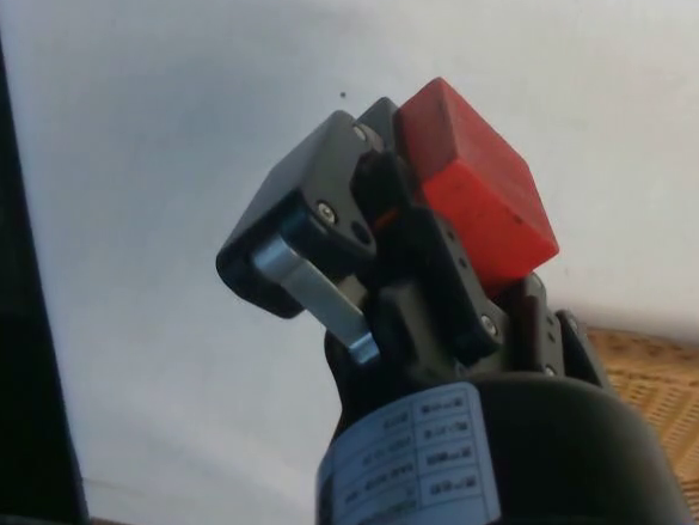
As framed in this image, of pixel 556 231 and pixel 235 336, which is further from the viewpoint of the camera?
pixel 235 336

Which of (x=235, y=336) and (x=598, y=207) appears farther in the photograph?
(x=235, y=336)

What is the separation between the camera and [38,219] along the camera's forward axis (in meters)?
0.434

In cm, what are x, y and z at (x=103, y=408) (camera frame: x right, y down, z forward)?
(-18.5, 11.0, 54.4)

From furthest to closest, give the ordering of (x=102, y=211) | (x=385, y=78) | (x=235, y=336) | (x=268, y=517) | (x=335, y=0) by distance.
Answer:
(x=268, y=517)
(x=235, y=336)
(x=102, y=211)
(x=385, y=78)
(x=335, y=0)

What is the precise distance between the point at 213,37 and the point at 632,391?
376 millimetres

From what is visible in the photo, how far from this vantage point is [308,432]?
1.863 ft

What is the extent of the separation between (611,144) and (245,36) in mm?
206

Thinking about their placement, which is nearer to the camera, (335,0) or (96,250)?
(335,0)

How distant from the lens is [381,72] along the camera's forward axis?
37.8 cm

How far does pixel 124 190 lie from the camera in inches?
16.62

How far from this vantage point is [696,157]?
41.5 centimetres

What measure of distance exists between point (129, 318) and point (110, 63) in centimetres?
18.2

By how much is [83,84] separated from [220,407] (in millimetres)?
265

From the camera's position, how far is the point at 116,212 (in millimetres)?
432

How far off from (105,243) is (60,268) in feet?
0.125

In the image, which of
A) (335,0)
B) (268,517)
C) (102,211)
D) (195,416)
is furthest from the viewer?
(268,517)

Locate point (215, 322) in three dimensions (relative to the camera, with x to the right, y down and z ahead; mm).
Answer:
(-91, 41, 491)

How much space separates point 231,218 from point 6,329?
49.25 inches

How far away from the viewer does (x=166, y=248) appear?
1.476 feet

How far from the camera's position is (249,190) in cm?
42.4

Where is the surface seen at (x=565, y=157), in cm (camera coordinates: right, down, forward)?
(12.1, -5.9, 41.3)

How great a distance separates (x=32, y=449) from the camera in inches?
52.66
